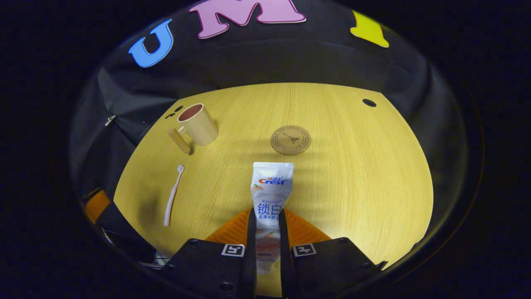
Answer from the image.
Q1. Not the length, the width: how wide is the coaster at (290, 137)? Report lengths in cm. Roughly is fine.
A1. About 9 centimetres.

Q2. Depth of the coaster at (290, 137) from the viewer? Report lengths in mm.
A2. Maybe 302 millimetres.

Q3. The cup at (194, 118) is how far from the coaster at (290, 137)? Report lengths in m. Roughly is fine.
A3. Estimated: 0.23 metres.

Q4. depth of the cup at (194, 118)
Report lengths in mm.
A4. It's roughly 264 millimetres from the lens.

